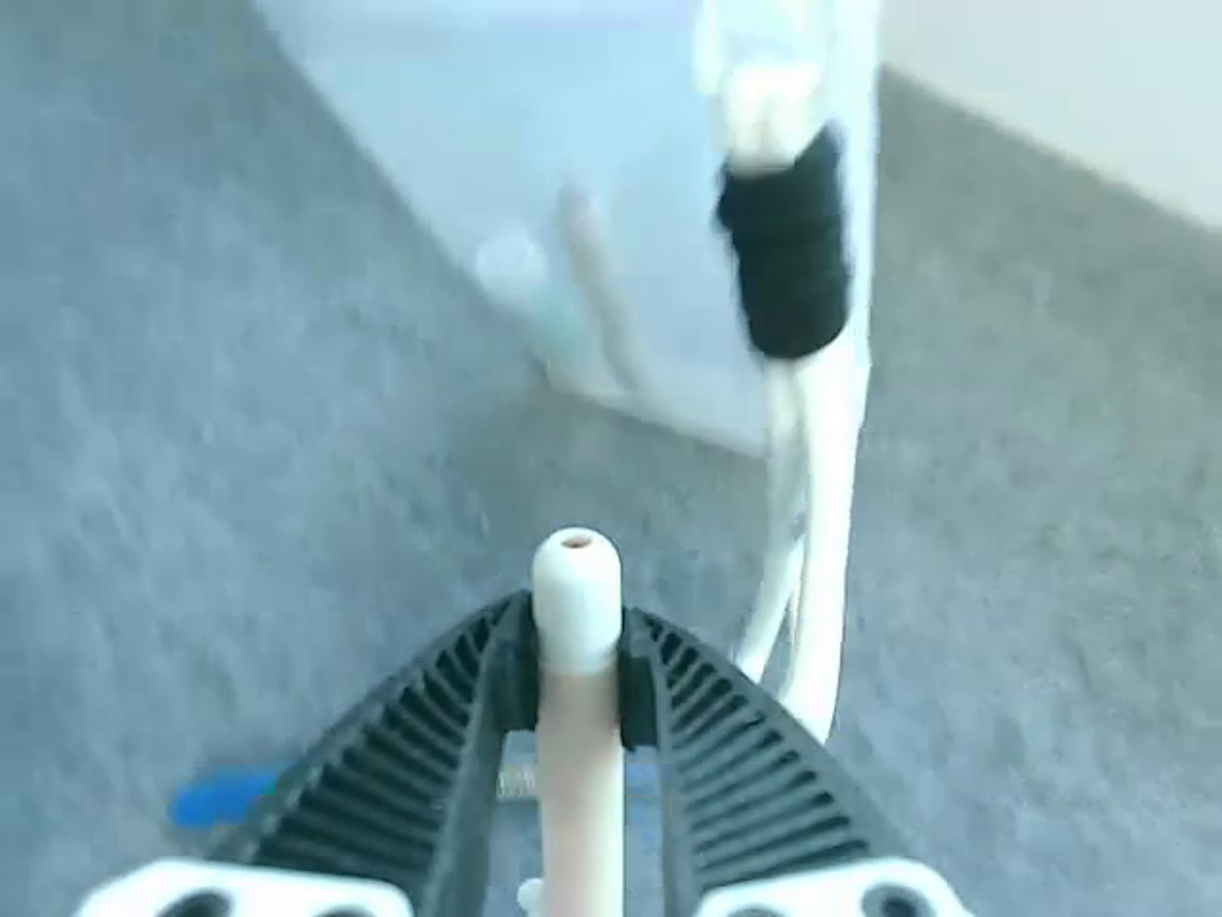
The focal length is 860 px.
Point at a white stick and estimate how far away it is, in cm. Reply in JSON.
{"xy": [579, 612], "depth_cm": 11.7}
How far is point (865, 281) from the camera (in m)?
0.37
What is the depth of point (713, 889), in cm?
7.7
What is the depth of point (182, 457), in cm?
29.5
